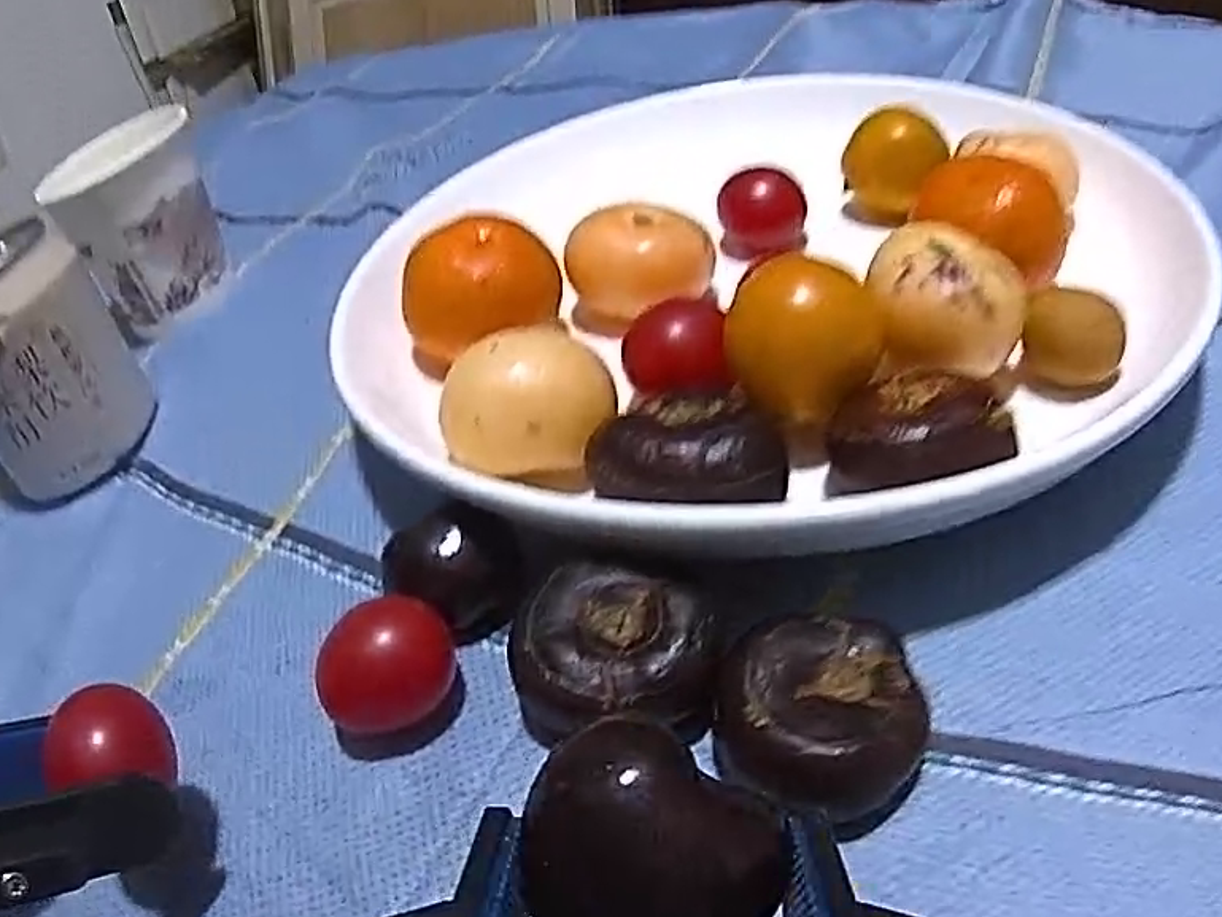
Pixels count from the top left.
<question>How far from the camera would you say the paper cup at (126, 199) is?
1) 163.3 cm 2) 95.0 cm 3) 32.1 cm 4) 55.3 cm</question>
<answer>3) 32.1 cm</answer>
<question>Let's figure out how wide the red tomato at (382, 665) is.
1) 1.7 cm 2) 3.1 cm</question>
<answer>2) 3.1 cm</answer>
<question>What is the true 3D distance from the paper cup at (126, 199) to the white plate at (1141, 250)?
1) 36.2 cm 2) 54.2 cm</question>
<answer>1) 36.2 cm</answer>
